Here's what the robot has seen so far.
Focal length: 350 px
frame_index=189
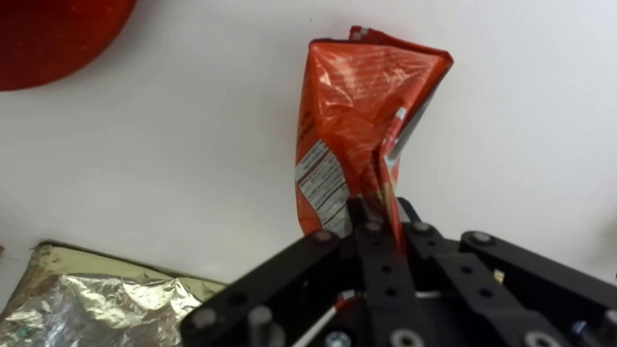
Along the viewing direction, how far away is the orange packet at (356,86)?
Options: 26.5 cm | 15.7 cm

15.7 cm

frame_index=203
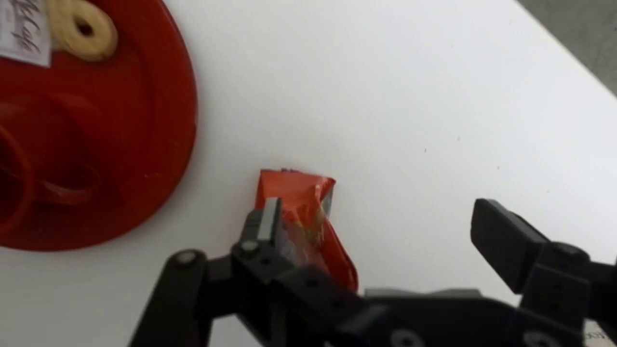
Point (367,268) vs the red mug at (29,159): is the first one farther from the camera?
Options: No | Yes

Yes

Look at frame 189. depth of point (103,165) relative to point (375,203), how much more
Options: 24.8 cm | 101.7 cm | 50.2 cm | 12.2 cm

12.2 cm

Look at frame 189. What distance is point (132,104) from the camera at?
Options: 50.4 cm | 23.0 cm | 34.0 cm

23.0 cm

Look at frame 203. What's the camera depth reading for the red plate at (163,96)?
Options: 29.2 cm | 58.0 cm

29.2 cm

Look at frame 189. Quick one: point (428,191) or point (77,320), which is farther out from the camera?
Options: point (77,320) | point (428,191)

point (77,320)

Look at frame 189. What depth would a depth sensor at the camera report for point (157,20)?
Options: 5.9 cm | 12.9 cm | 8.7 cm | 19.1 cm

19.1 cm

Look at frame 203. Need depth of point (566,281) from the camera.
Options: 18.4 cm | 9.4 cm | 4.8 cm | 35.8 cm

9.4 cm

